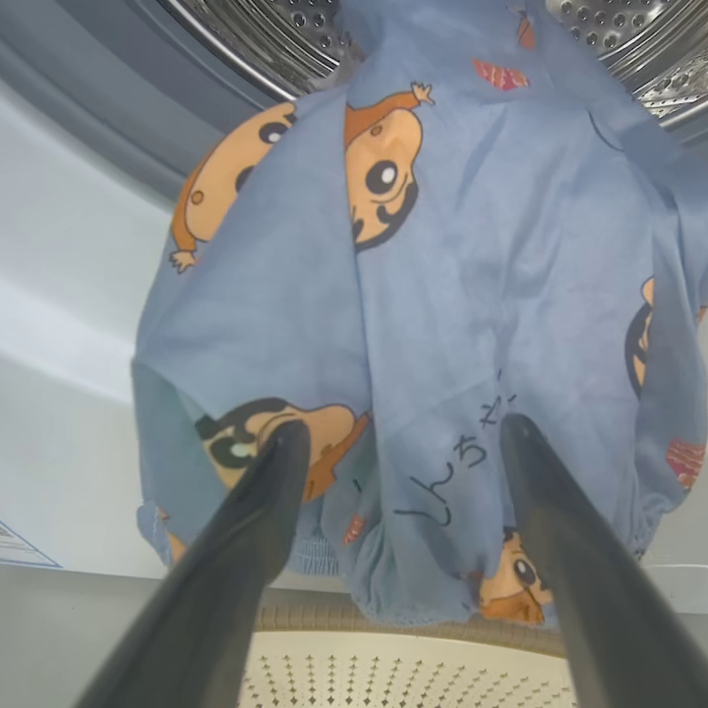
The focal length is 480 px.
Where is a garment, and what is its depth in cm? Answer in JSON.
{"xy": [446, 257], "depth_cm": 11.0}
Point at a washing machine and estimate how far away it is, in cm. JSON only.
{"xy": [6, 124], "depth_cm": 11.6}
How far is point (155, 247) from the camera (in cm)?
14.3
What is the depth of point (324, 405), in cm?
10.0
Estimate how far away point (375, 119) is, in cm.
11.4
